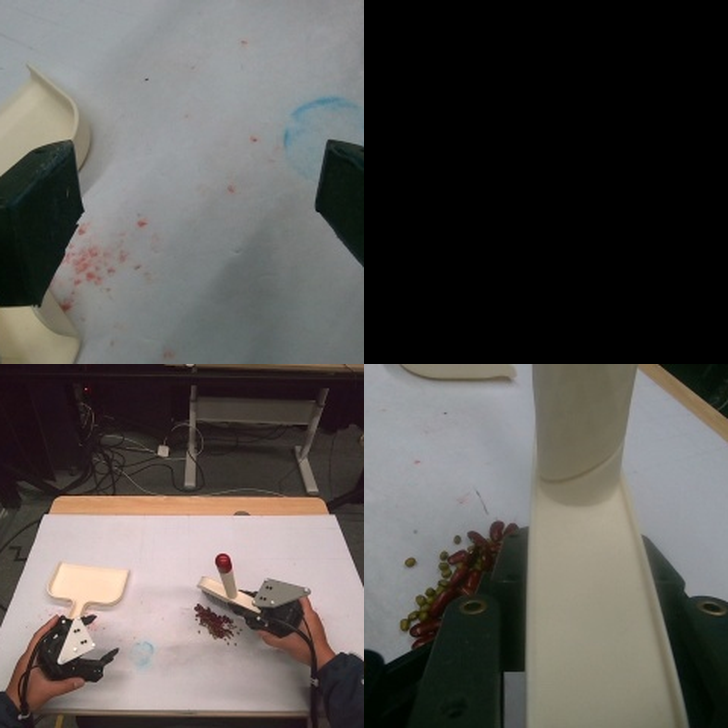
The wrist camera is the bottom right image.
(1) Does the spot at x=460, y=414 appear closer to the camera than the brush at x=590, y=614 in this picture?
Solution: no
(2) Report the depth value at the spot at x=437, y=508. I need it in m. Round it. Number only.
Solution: 0.20
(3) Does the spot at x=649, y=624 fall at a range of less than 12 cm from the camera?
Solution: yes
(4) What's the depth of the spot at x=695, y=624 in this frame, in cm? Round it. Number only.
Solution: 7
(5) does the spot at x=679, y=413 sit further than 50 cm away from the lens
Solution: no
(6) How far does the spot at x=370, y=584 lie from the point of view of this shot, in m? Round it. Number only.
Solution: 0.16
